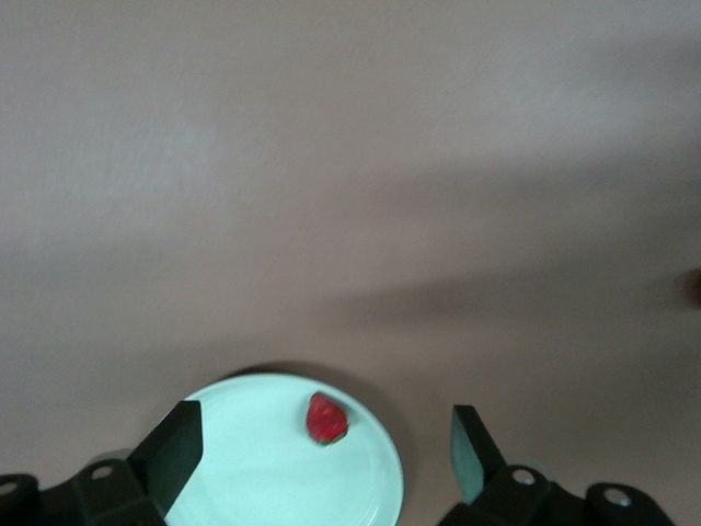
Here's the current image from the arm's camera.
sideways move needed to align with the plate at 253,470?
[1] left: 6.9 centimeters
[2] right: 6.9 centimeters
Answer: 1
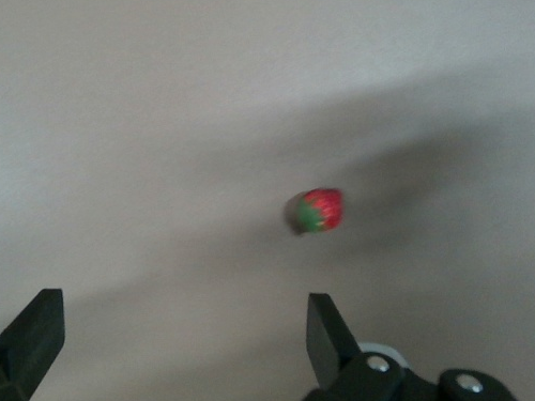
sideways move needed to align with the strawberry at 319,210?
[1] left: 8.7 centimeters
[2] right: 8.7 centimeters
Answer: 2
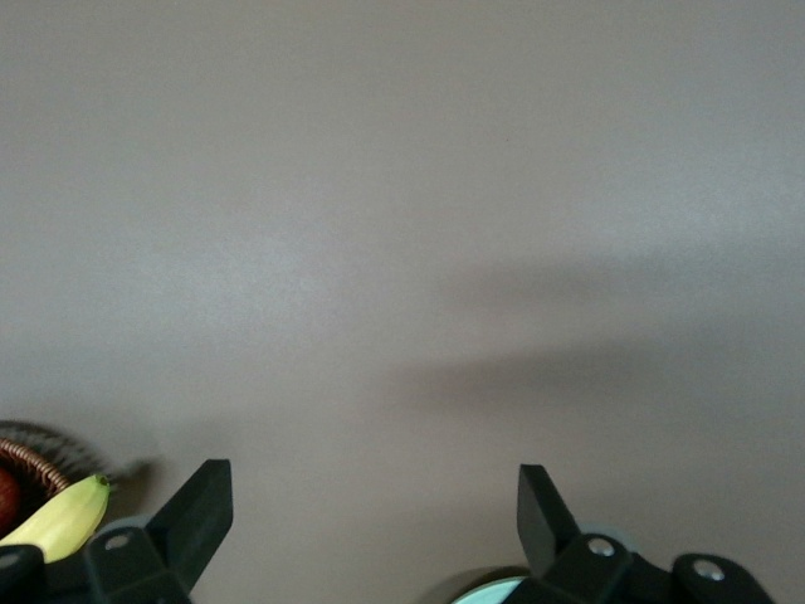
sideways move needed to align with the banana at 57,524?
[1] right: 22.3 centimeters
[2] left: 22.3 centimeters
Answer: 2
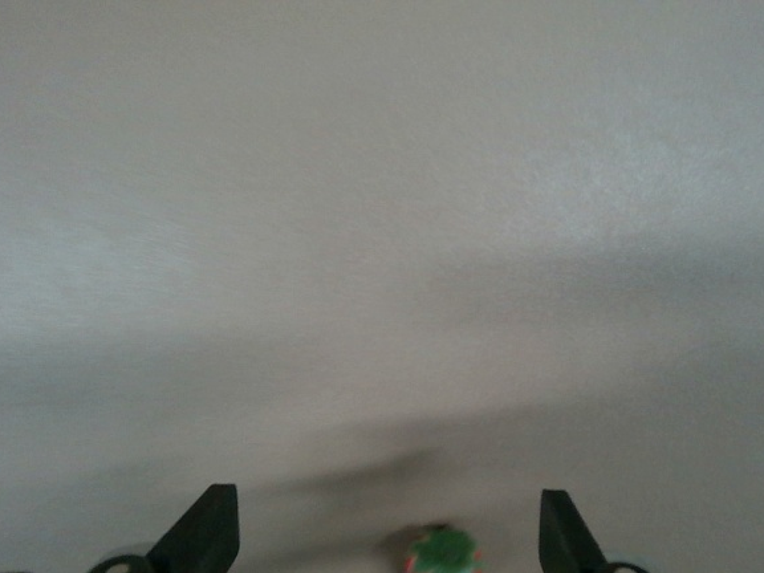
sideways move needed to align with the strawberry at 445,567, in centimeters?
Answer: Right: 1.9 centimeters.
